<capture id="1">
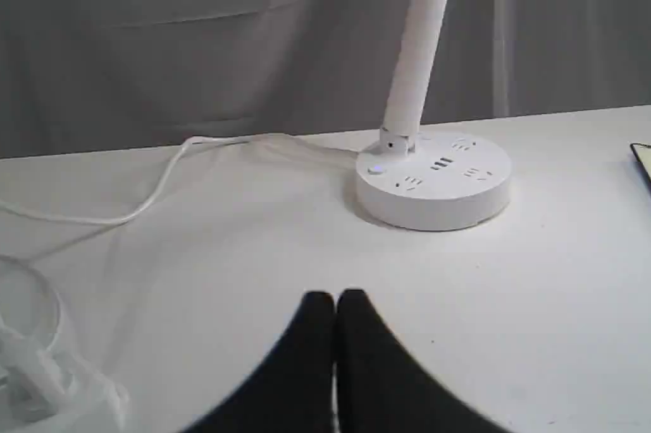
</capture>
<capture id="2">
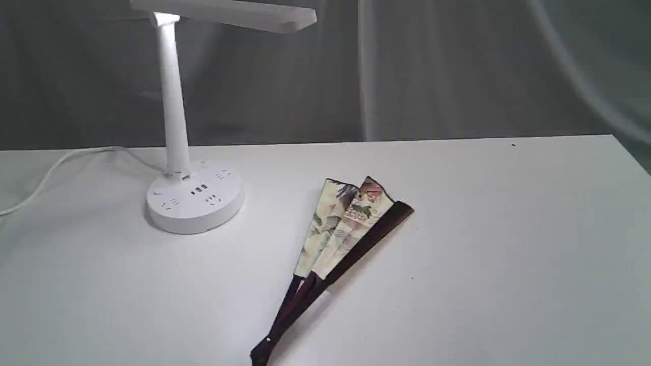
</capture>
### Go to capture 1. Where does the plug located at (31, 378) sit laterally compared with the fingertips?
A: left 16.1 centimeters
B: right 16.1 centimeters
A

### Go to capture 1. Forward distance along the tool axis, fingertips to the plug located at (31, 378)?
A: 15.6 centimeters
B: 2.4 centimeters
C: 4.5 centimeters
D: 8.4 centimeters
A

